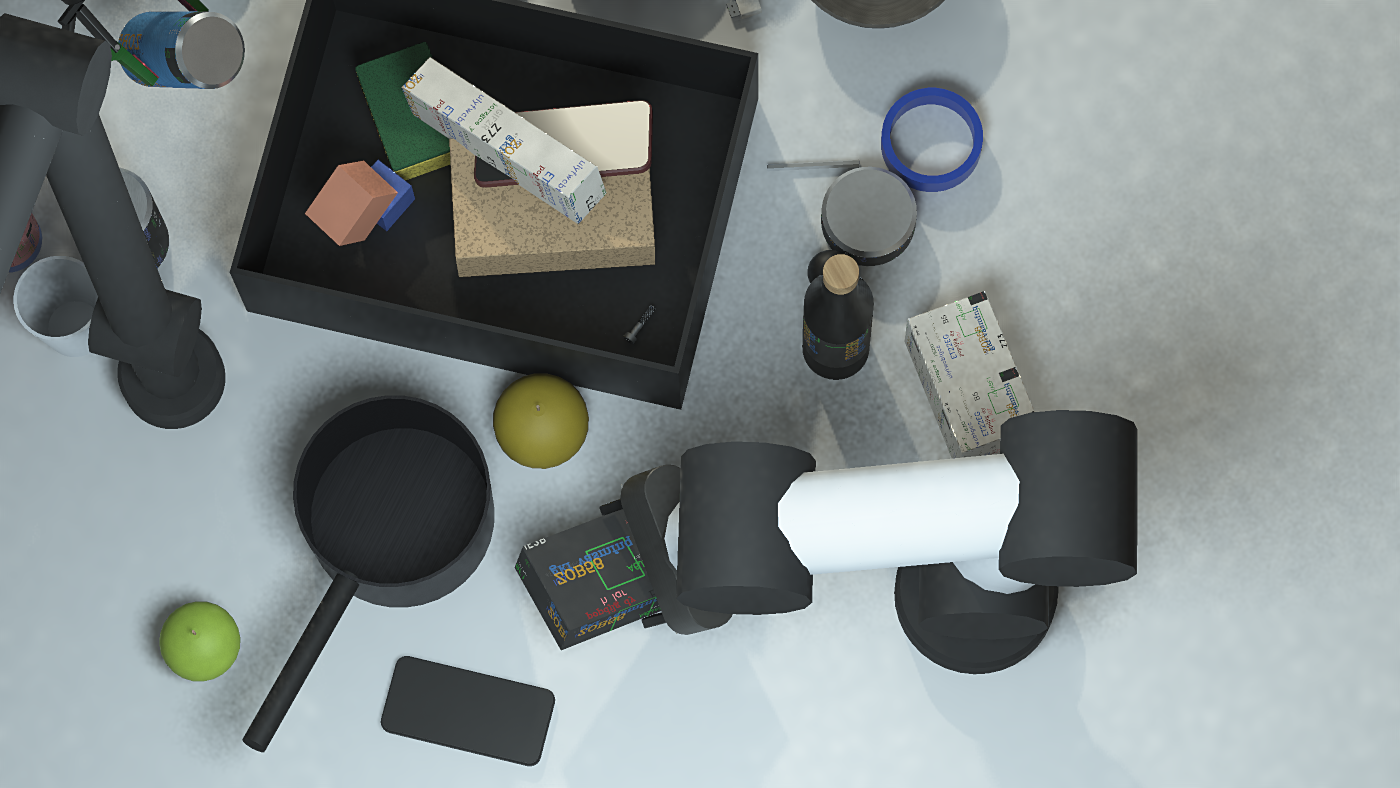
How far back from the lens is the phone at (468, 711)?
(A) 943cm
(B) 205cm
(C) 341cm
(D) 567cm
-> (C)
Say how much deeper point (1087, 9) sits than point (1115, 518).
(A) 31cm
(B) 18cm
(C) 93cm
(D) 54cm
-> (D)
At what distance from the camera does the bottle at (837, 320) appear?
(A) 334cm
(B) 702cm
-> (A)
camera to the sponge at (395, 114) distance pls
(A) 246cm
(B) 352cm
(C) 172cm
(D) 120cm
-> (B)
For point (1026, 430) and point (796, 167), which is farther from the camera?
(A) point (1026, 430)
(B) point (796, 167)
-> (B)
